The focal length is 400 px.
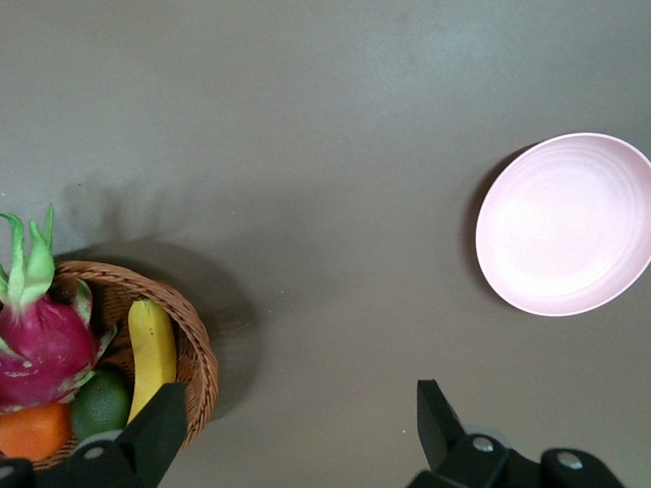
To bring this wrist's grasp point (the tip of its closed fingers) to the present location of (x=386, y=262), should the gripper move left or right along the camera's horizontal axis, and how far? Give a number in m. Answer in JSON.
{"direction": "right", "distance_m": 0.076}

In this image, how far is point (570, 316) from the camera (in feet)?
1.517

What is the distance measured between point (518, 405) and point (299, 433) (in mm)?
282

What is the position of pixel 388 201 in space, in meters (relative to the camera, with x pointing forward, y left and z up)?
(0.425, -0.065, 0.047)

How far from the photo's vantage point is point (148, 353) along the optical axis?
0.403 m

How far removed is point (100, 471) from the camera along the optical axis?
96 mm

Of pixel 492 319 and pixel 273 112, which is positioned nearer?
pixel 273 112

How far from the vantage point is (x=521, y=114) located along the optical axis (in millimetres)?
400

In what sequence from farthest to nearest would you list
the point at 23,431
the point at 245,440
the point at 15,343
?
the point at 245,440, the point at 23,431, the point at 15,343

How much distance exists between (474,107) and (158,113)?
1.057 ft

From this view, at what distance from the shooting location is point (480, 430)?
49.2 centimetres

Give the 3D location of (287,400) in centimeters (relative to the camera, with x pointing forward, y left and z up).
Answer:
(49.3, 5.1, -19.4)

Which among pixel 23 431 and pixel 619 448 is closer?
pixel 23 431

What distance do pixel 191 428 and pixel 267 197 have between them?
0.865 ft

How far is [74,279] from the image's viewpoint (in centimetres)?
38.0

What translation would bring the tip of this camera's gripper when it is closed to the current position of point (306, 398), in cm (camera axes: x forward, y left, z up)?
(32.8, 1.6, -13.1)

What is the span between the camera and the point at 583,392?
0.492m

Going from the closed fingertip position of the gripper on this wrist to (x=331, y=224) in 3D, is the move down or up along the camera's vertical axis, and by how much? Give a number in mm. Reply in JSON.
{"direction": "up", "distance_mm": 83}

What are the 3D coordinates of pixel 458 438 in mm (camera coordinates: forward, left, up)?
(111, -37, -55)

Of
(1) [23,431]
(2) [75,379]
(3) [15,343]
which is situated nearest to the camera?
(3) [15,343]

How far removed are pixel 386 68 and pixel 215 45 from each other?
169mm

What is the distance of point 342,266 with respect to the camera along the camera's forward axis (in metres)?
0.445

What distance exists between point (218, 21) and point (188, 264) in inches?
9.92

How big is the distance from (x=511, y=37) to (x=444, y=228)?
0.651 feet

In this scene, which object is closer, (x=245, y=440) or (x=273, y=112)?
(x=273, y=112)

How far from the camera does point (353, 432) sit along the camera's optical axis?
1.661 ft

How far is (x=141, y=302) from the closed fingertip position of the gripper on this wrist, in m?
0.272
